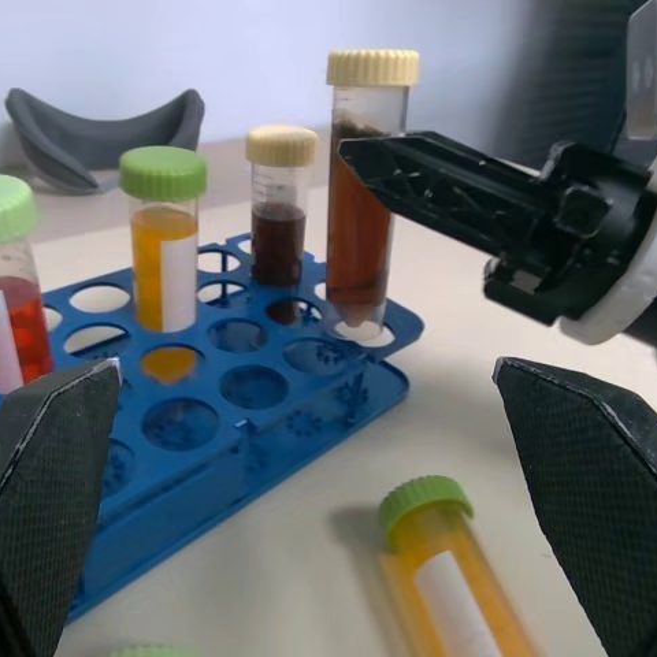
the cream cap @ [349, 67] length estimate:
3 cm.
